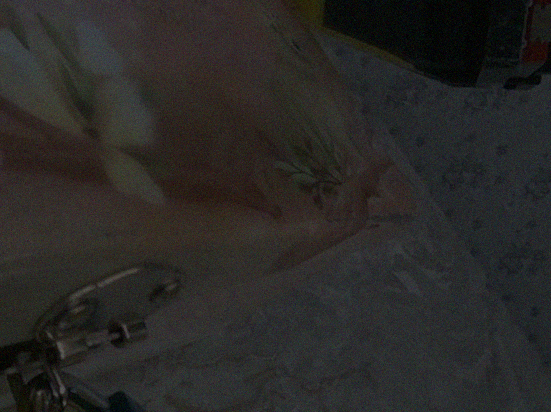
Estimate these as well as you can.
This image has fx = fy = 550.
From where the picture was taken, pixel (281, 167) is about 4.1 inches away.
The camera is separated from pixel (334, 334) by 10.4 inches.
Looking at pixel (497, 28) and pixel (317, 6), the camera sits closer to pixel (497, 28).
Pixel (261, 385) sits 7.9 inches from the camera.
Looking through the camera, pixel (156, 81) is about 3.3 inches away.
